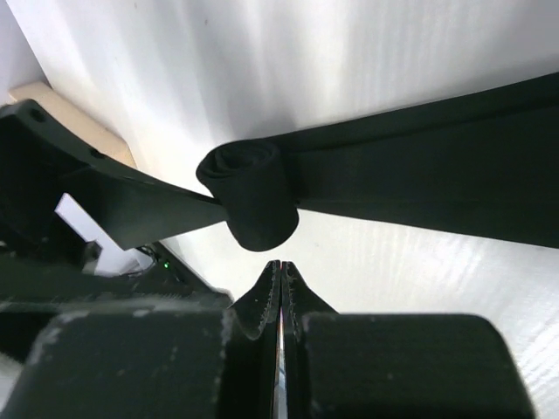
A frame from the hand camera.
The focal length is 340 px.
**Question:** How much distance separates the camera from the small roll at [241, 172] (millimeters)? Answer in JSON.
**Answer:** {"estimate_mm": 178}

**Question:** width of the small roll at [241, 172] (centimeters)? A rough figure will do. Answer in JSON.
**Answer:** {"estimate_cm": 4}

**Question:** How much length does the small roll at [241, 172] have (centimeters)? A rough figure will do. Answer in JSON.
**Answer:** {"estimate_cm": 7}

